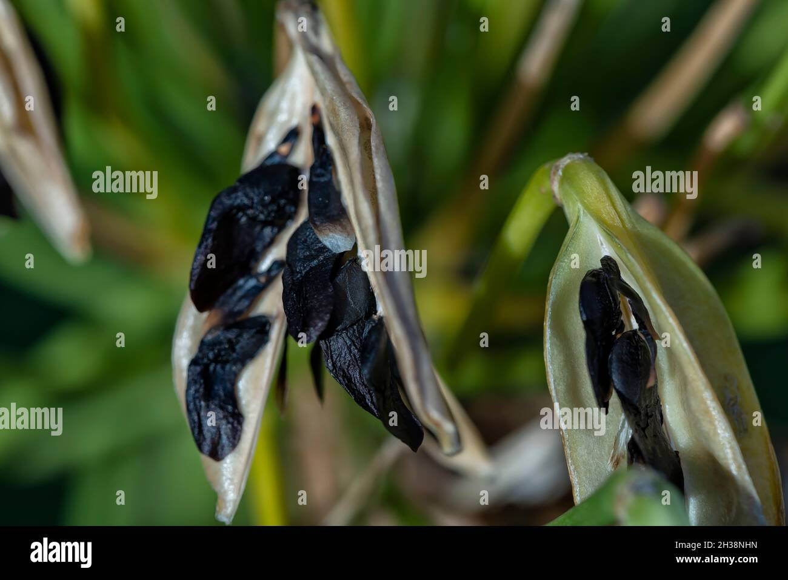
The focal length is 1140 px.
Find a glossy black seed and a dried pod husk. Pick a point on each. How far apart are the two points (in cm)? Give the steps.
Glossy black seed: at (365, 354), depth: about 6.9 cm
Dried pod husk: at (680, 366), depth: about 7.0 cm
Difference across the image: about 1.9 cm
Depth difference = 7.0 - 6.9 = 0.1 cm
Total distance = sqrt(difference across the image^2 + depth difference^2) = sqrt(1.9^2 + 0.1^2) = 1.9 cm
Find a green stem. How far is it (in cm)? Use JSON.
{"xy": [506, 257], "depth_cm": 8.1}
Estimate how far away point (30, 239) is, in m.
0.120
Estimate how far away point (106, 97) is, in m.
0.104
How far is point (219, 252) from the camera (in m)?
0.078
